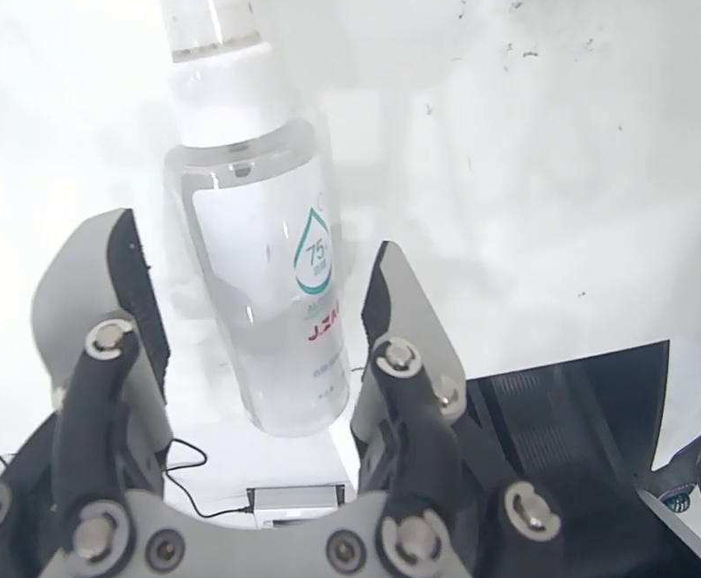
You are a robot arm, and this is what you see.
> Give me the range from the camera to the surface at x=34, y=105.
0.102 meters from the camera.
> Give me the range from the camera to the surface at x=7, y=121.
0.103 meters from the camera.
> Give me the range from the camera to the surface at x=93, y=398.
0.073 meters from the camera.
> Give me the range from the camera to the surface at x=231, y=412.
0.183 meters from the camera.
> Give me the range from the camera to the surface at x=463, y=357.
0.184 meters from the camera.
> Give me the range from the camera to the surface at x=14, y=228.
0.123 meters from the camera.
